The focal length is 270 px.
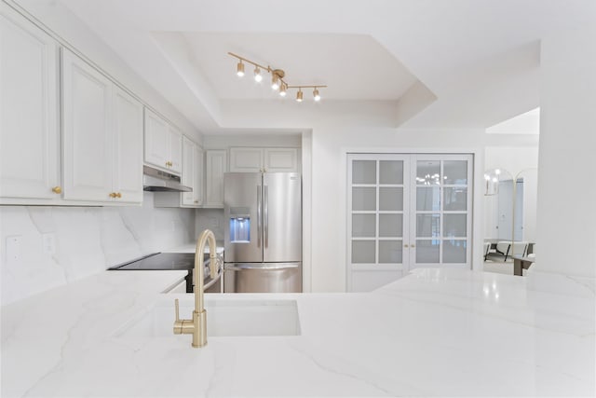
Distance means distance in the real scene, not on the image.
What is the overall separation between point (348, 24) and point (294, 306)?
4.51 feet

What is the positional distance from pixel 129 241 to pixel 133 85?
1232mm

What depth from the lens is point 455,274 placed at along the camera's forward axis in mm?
1589

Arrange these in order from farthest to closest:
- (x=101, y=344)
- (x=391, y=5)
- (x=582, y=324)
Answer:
1. (x=391, y=5)
2. (x=582, y=324)
3. (x=101, y=344)

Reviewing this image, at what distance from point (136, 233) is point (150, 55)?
1.46 metres

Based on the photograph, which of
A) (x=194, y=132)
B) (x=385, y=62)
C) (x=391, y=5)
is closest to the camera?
(x=391, y=5)

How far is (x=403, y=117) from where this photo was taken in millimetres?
2961

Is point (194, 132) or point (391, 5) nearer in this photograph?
point (391, 5)

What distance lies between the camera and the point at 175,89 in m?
2.15

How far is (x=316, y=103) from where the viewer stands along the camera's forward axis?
10.4ft

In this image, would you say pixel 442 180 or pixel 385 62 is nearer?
pixel 385 62

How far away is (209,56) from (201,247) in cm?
196

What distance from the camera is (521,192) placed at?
3500 millimetres

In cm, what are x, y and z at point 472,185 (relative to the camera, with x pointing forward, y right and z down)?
(322, 209, -17)

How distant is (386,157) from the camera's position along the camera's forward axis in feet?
10.6

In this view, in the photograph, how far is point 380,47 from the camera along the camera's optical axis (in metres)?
2.09

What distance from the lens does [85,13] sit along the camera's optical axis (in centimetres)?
128

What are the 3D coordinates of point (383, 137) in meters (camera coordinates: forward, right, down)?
(3.18, 1.01, -0.73)

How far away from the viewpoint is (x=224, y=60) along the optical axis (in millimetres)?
2264

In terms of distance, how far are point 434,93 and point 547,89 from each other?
2.88ft

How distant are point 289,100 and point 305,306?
102 inches

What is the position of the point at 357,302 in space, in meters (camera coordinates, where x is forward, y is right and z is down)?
(1.14, 0.25, 0.44)

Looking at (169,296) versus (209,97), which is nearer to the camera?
(169,296)
